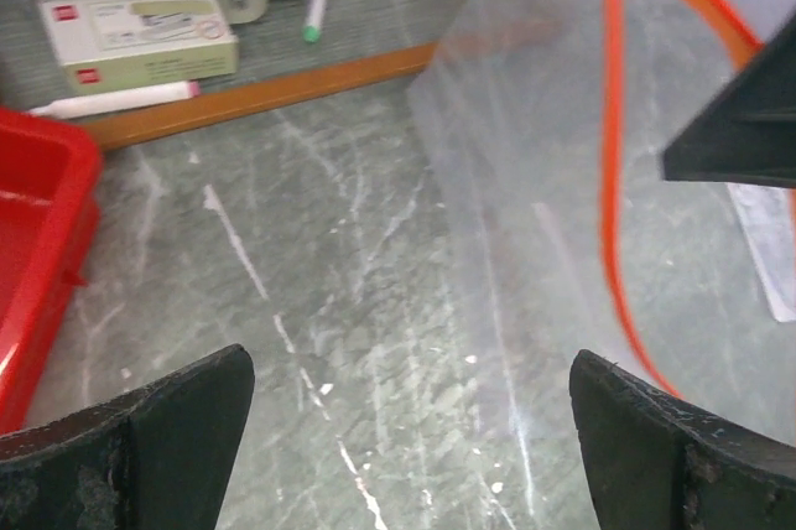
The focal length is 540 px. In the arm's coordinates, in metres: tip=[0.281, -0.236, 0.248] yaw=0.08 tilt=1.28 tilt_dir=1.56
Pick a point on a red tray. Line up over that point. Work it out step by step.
Red tray: at (3, 166)
Where the gripper would land: (323, 444)
Error right in the image ~ -0.212 m
Error up in the image ~ 0.152 m
Image right, in the arm's axes = (cos(yaw), sin(yaw)) = (cos(0.08), sin(0.08)) = (0.997, 0.080)
Image up, in the arm's axes = (-sin(yaw), cos(yaw)) = (-0.080, 0.997)
Move = error right * image right + error up * image up = -0.212 * (0.997, 0.080) + 0.152 * (-0.080, 0.997) = (-0.224, 0.135) m
Target = tip + move = (0.281, -0.236) + (-0.224, 0.135) = (0.057, -0.101) m
Length of the move = sqrt((-0.224)**2 + 0.135**2) = 0.262 m
Lined up already (within 0.02 m)? 0.262 >= 0.02, so no
